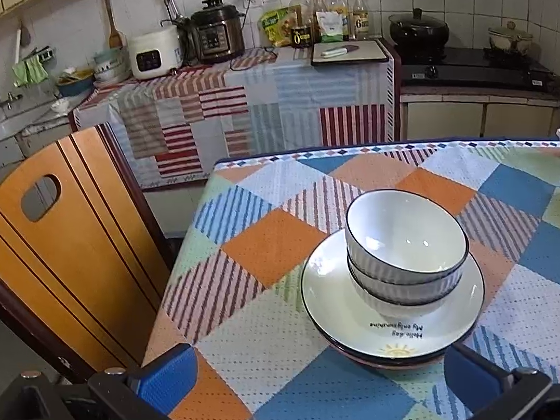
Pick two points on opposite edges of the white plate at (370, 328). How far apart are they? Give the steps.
True size ~ 19.0 cm
Opposite edges: (300, 285), (476, 319)
Size in the image = sqrt((476 - 300)**2 + (319 - 285)**2) = 179 px
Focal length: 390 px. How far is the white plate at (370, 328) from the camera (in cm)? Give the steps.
Depth = focal length * true size / size in the image = 390 * 19.0 / 179 = 41.4 cm
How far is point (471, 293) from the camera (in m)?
0.399
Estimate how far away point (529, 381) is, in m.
0.082
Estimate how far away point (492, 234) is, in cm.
52.4
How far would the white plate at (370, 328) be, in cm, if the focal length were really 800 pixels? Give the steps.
Depth = focal length * true size / size in the image = 800 * 19.0 / 179 = 84.9 cm
